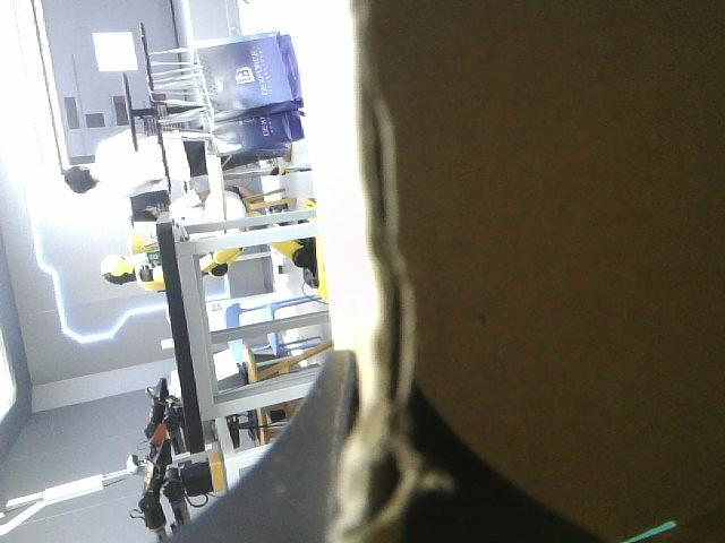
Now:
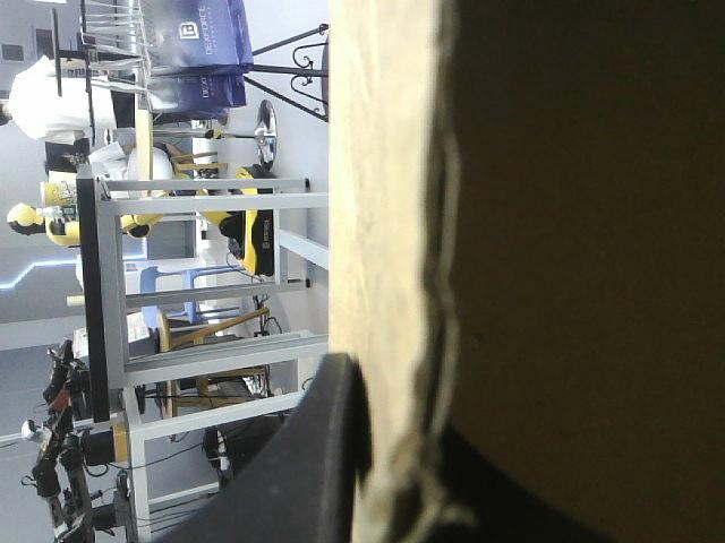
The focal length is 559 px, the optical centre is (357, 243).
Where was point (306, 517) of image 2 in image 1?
on the gripper
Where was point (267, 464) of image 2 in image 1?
on the gripper
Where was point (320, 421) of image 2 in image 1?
on the gripper
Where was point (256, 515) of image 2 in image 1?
on the gripper
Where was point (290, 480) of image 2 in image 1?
on the gripper
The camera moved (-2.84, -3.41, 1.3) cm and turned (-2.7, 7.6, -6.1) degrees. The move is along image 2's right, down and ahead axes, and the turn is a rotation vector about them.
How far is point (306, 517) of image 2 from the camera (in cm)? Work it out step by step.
Match in image 1: it moves with the camera, so can't triangulate
Estimated depth ~ 6.2 cm
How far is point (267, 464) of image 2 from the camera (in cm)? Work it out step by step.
Match in image 1: it moves with the camera, so can't triangulate
Estimated depth ~ 7.5 cm
